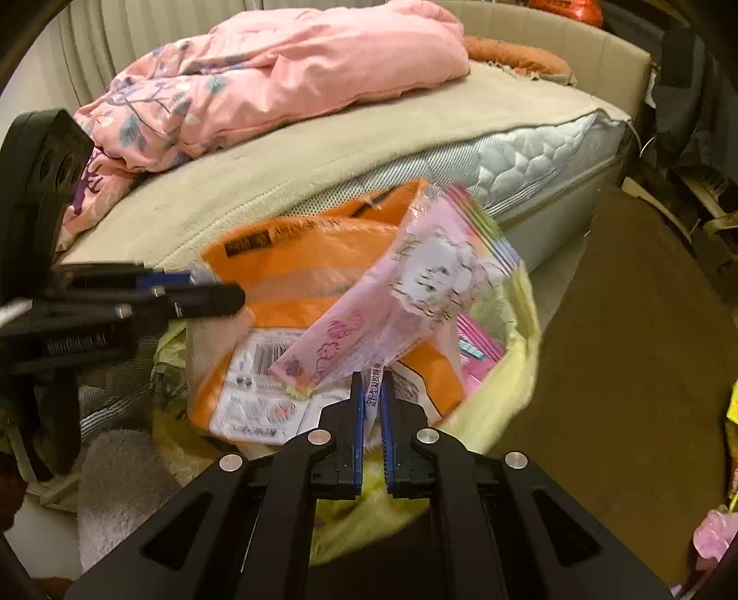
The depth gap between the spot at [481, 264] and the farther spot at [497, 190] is 194 millimetres.
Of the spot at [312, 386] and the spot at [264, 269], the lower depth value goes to the spot at [312, 386].
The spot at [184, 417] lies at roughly 140 millimetres from the camera.
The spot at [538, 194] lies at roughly 331 millimetres from the camera.
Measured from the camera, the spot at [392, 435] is 80 millimetres away.
